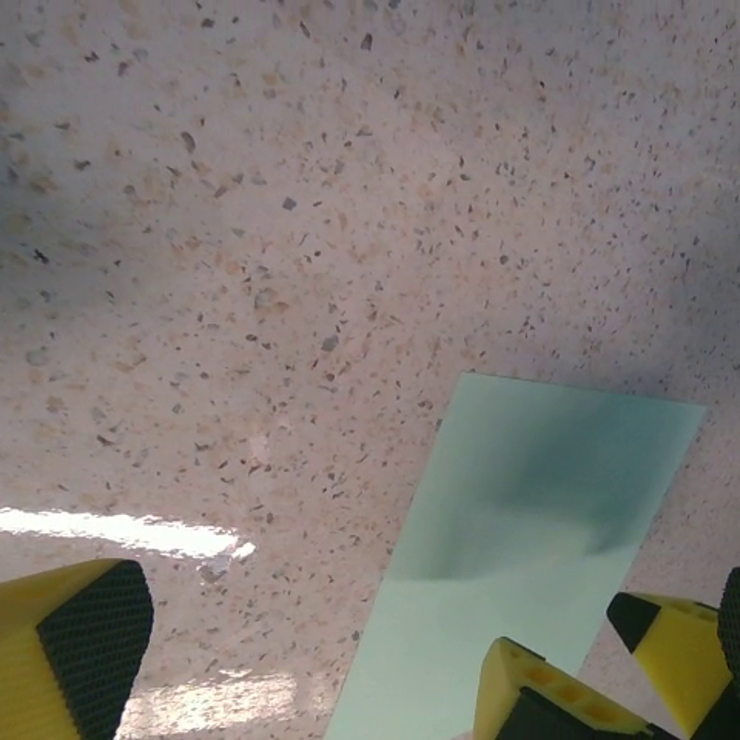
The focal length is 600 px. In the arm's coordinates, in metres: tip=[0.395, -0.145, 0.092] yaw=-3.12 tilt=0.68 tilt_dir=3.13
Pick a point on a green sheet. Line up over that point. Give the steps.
Green sheet: at (546, 478)
Where the gripper would land: (233, 386)
Gap right in the picture ≈ 0.122 m
Gap up in the picture ≈ -0.088 m
Picture right, in the arm's axes = (cos(yaw), sin(yaw)) = (cos(-3.12), sin(-3.12)) = (-1.000, -0.022)
Picture up, in the arm's axes = (-sin(yaw), cos(yaw)) = (0.022, -1.000)
Move = gap right × picture right + gap up × picture up = 0.122 × (-1.000, -0.022) + (-0.088) × (0.022, -1.000) = (-0.124, 0.085) m
Goal = tip + move = (0.395, -0.145) + (-0.124, 0.085) = (0.271, -0.060) m
Distance to move = √((-0.124)² + 0.085²) = 0.150 m
Lined up already (within 0.02 m)? 0.150 ≥ 0.02, so no
